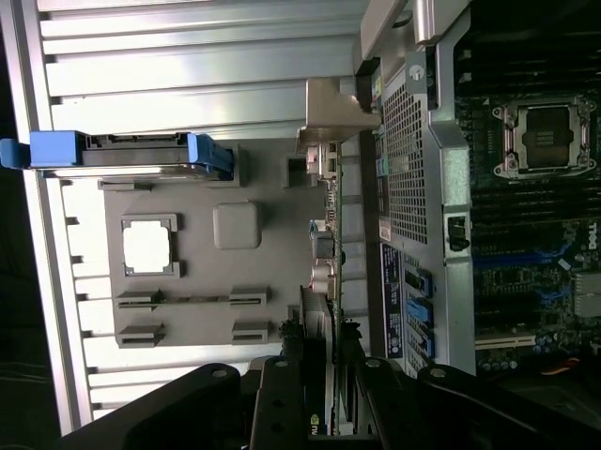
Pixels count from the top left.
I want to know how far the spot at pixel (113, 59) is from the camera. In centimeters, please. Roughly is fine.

I'd estimate 36 cm.

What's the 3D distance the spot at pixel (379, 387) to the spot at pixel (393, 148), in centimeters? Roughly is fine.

Best guess: 24 cm.

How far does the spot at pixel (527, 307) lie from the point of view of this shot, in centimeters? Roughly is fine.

The depth is 37 cm.

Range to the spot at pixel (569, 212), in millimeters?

Somewhere near 361 mm.

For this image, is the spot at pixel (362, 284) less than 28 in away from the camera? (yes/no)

yes

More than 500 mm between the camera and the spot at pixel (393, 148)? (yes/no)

no

